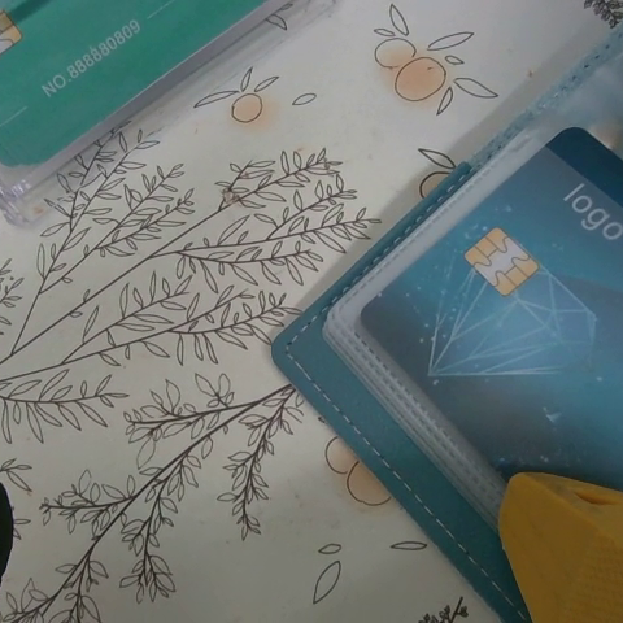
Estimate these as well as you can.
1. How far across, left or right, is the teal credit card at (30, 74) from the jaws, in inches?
2.0 inches to the left
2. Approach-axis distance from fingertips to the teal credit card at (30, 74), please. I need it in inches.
Approx. 2.2 inches
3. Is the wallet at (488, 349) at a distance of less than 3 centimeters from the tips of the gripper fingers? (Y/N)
N
